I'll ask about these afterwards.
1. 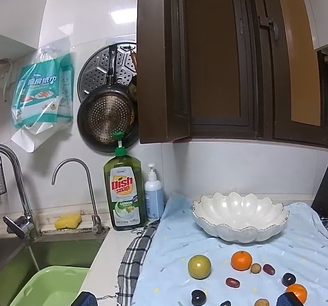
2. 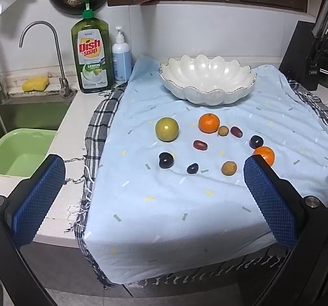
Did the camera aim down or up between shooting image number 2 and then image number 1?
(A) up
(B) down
(A) up
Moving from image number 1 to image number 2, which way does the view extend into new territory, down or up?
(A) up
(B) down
(B) down
